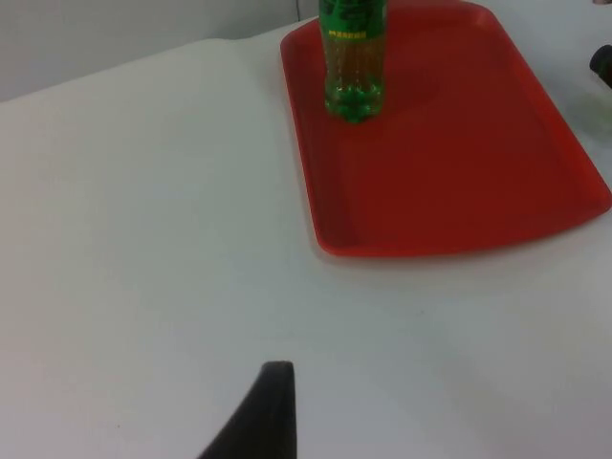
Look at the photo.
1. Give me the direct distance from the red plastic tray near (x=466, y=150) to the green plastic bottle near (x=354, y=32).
Roughly 16 centimeters.
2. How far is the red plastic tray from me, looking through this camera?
Roughly 57 centimeters.
